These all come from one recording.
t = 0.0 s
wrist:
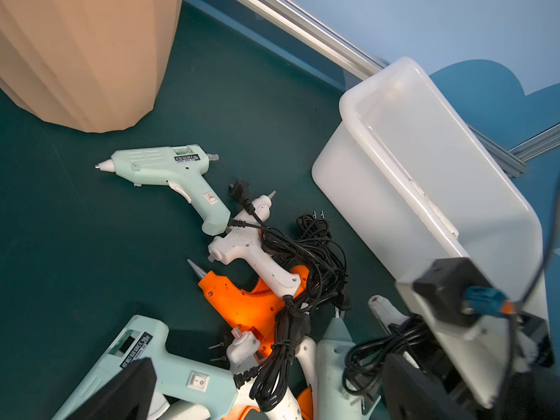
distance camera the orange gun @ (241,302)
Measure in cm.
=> 23.0
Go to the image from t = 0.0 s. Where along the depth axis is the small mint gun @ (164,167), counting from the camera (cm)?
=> 24.4
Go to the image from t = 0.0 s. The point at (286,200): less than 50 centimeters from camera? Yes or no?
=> Yes
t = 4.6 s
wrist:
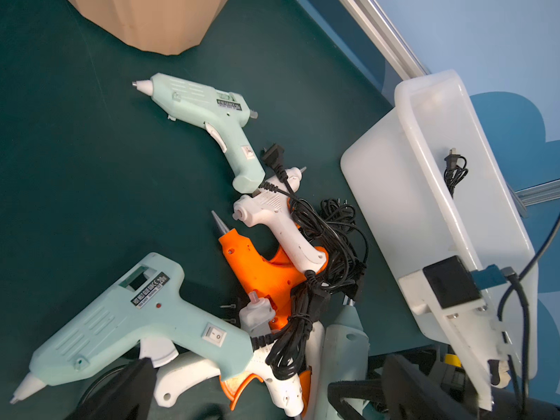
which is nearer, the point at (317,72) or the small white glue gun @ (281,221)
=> small white glue gun @ (281,221)
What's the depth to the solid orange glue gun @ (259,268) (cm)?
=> 21.8
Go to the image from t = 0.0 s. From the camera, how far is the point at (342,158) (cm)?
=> 31.5
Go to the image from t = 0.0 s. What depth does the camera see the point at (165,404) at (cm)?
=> 16.5
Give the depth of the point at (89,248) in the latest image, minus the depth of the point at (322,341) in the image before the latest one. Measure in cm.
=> -7.4
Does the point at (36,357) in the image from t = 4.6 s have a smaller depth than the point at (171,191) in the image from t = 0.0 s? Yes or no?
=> Yes
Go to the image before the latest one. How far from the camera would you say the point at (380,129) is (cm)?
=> 51.4
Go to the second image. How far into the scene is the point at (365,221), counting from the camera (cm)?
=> 37.6
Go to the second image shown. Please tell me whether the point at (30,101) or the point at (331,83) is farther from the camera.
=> point at (331,83)
